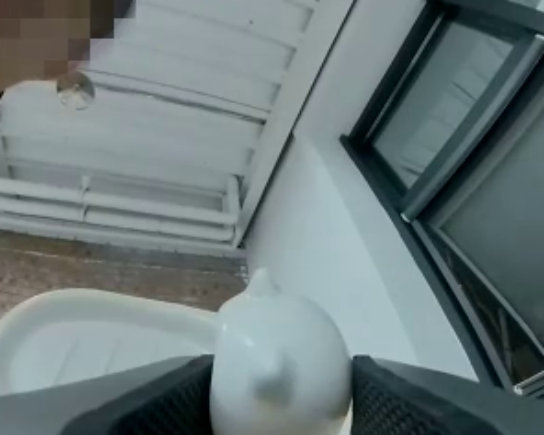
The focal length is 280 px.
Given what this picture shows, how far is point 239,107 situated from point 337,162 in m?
0.723

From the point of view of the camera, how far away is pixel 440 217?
1055 millimetres

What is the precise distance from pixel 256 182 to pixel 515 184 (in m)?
1.426

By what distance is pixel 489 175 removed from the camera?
888mm

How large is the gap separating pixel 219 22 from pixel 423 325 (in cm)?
161.6

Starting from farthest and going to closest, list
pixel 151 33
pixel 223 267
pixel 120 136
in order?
pixel 223 267 > pixel 120 136 > pixel 151 33

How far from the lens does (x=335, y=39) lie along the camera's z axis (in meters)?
1.259

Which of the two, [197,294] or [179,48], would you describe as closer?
[179,48]

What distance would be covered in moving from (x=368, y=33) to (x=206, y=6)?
2.699 feet

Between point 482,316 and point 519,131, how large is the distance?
0.662 meters

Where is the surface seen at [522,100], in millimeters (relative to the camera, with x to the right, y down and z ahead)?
(846, -405, 707)

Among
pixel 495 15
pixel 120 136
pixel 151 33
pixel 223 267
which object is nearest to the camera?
pixel 495 15

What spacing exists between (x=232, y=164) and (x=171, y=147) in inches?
16.80

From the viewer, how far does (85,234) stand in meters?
1.774

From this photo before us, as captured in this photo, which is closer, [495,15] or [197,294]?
[495,15]

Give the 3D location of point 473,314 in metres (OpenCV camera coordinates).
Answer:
(0.665, 0.323, 0.770)

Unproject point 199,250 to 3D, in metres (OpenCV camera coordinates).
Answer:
(-0.540, 0.245, 2.032)

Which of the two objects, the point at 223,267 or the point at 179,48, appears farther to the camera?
the point at 223,267

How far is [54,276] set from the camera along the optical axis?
159.3cm

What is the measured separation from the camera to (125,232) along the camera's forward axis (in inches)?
72.06

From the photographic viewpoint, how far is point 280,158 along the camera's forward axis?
1.757 meters

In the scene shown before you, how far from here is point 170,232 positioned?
6.066ft

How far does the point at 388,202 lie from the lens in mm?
1144
